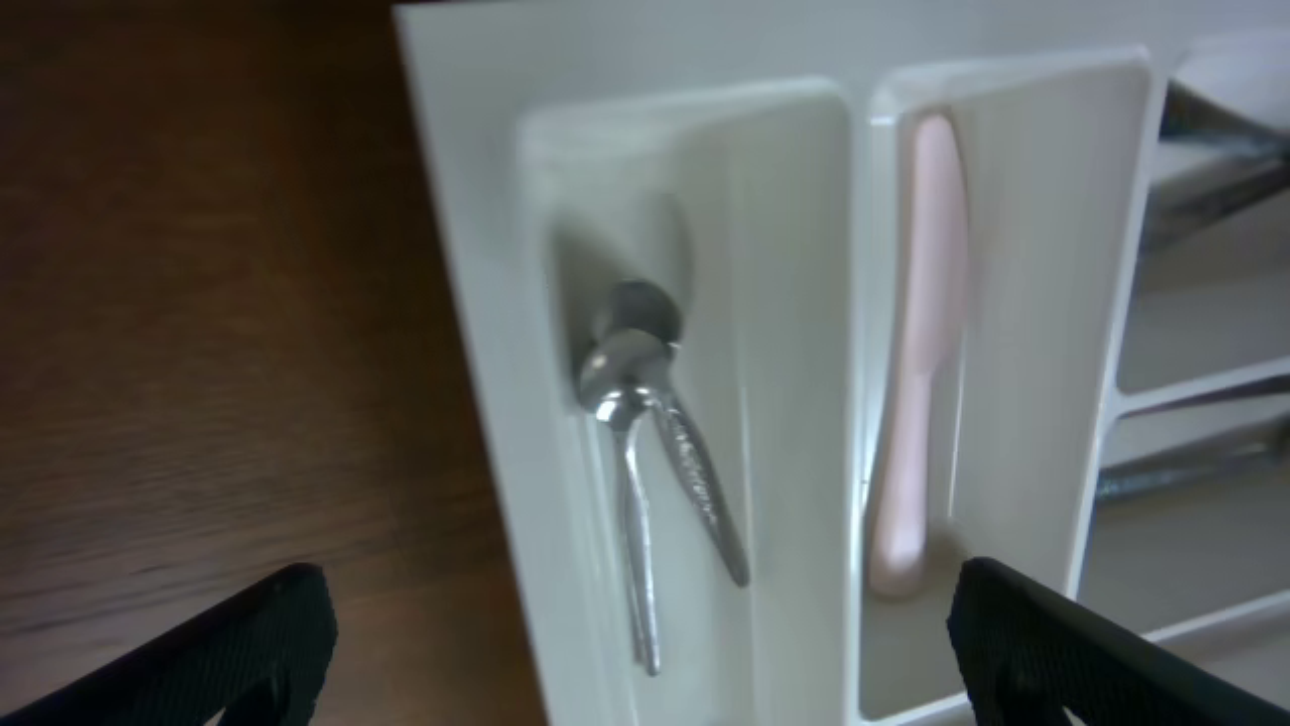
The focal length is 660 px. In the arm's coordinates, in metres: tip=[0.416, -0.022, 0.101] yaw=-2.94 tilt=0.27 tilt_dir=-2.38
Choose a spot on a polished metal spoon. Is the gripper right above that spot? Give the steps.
Polished metal spoon: pixel (637, 315)
Where the gripper would land: (565, 379)
Gap right in the image ≈ 0.021 m
Gap up in the image ≈ 0.018 m
Image right, in the arm's axes = (cos(yaw), sin(yaw)) = (cos(-2.94), sin(-2.94)) = (-0.980, -0.200)
Image up, in the arm's axes = (-sin(yaw), cos(yaw)) = (0.200, -0.980)
Move = gap right × image right + gap up × image up = 0.021 × (-0.980, -0.200) + 0.018 × (0.200, -0.980) = (-0.017, -0.022) m
New position = tip + move = (0.416, -0.022) + (-0.017, -0.022) = (0.399, -0.044) m
Length of the move = √((-0.017)² + (-0.022)²) = 0.028 m
Lined up (within 0.02 m)? 0.028 ≥ 0.02, so no
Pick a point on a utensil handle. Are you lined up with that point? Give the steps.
Utensil handle: pixel (633, 501)
Where the gripper would land: (565, 379)
Gap right in the image ≈ 0.024 m
Gap up in the image ≈ -0.049 m
Image right, in the arm's axes = (cos(yaw), sin(yaw)) = (cos(-2.94), sin(-2.94)) = (-0.980, -0.200)
Image up, in the arm's axes = (-sin(yaw), cos(yaw)) = (0.200, -0.980)
Move = gap right × image right + gap up × image up = 0.024 × (-0.980, -0.200) + (-0.049) × (0.200, -0.980) = (-0.033, 0.043) m
New position = tip + move = (0.416, -0.022) + (-0.033, 0.043) = (0.383, 0.021) m
Length of the move = √((-0.033)² + 0.043²) = 0.054 m
Lined up (within 0.02 m)? 0.054 ≥ 0.02, so no
